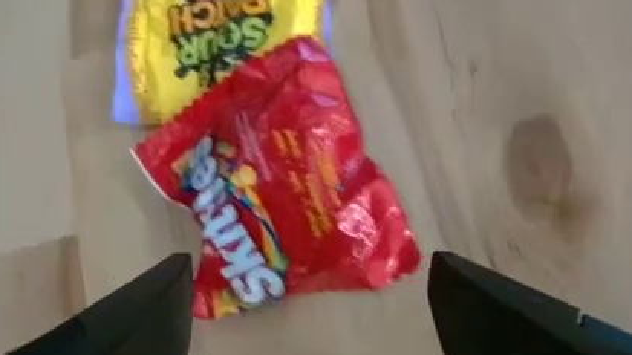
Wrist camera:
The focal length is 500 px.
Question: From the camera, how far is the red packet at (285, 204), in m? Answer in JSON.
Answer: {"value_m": 0.144}

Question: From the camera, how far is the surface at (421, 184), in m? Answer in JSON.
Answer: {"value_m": 0.149}

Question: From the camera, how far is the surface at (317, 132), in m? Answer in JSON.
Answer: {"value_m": 0.144}

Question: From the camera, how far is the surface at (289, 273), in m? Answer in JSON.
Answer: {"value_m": 0.145}

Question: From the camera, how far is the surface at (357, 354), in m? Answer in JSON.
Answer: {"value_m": 0.146}

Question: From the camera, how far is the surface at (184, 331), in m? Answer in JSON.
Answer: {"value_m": 0.092}

